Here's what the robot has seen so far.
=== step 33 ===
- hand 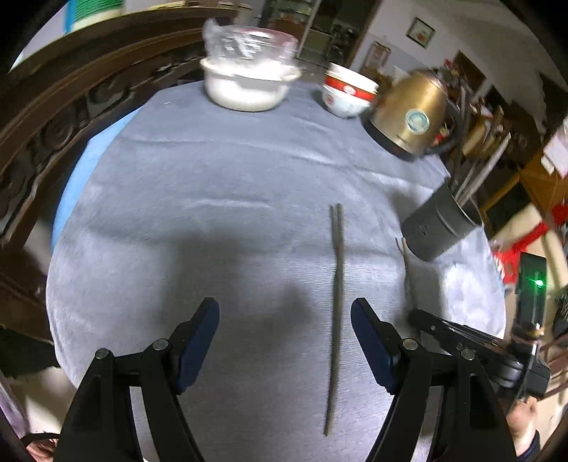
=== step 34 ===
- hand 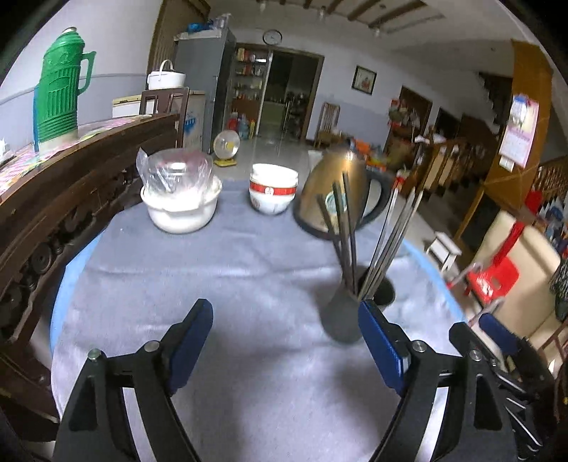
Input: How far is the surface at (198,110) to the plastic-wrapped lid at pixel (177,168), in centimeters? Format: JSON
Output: {"answer_cm": 211.8}
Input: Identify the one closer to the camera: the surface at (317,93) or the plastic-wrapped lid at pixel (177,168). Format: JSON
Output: {"answer": "plastic-wrapped lid at pixel (177,168)"}
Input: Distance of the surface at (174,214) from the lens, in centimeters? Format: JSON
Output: {"answer_cm": 38.0}
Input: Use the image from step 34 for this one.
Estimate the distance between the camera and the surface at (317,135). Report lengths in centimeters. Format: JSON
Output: {"answer_cm": 413.4}
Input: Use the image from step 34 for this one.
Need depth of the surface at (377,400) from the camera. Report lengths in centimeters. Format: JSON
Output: {"answer_cm": 22.9}
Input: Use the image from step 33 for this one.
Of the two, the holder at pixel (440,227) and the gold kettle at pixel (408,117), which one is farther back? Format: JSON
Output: {"answer": "gold kettle"}
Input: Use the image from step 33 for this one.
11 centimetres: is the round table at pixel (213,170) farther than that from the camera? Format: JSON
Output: {"answer": true}
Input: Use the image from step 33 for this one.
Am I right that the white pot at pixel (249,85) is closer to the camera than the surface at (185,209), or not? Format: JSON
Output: {"answer": false}
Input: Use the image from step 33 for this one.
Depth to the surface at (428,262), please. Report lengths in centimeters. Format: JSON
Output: {"answer_cm": 26.4}
